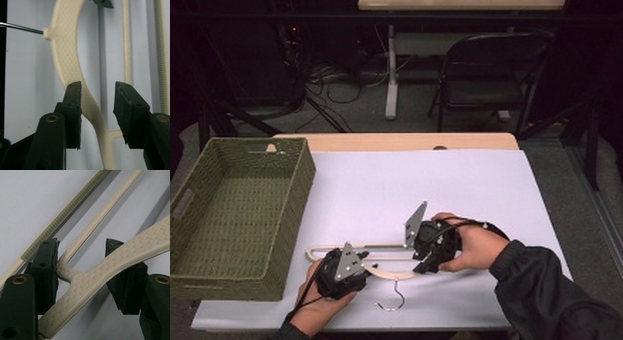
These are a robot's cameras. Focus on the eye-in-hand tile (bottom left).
(1) How much distance separates the camera from the point at 110,303? Roughly is fine. Spell it out.
Solution: twelve centimetres
(2) How much distance separates the camera from the point at 32,244? Roughly is fine. Spell it out.
Solution: fifteen centimetres
(3) How much distance separates the camera from the point at 110,186? Roughly is fine. Spell it out.
Solution: eighteen centimetres
(4) How much distance separates the camera from the point at 11,228? Roughly is fine. Spell it out.
Solution: sixteen centimetres
(5) How much distance separates the camera from the point at 163,263? Roughly is fine. Spell it out.
Solution: thirteen centimetres
(6) How much distance separates the camera from the point at 116,240? Roughly is fine. Spell it out.
Solution: ten centimetres
(7) Distance of the point at 129,256 from the lens? Roughly is fine. Spell it out.
Solution: eight centimetres
